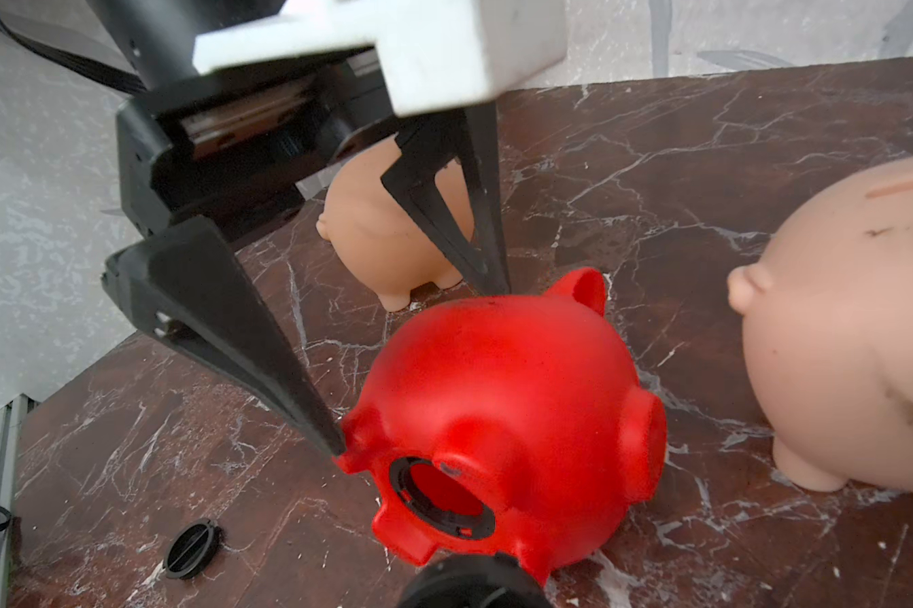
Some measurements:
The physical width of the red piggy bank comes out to 10 cm.
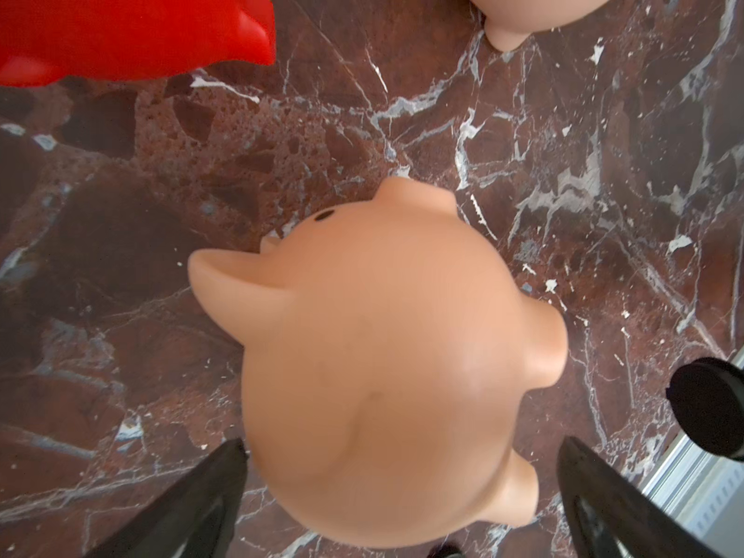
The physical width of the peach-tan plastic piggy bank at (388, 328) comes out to 10 cm.
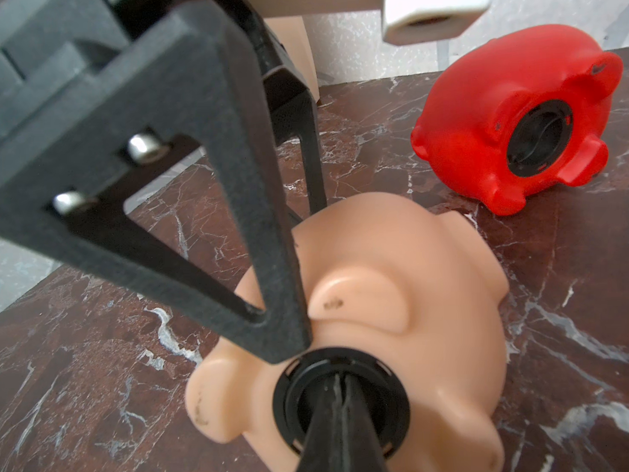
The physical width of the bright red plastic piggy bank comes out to 11 cm.
